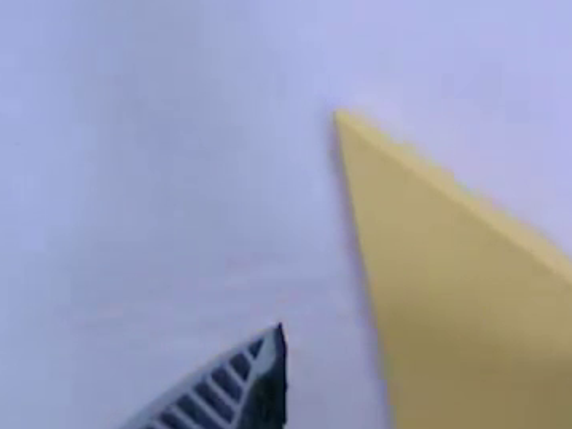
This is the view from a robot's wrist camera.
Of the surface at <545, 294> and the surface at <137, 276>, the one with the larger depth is the surface at <137, 276>.
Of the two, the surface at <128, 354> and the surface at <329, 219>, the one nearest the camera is the surface at <329, 219>.
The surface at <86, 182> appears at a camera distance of 7.1 in.
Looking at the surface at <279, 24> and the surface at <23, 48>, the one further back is the surface at <23, 48>.
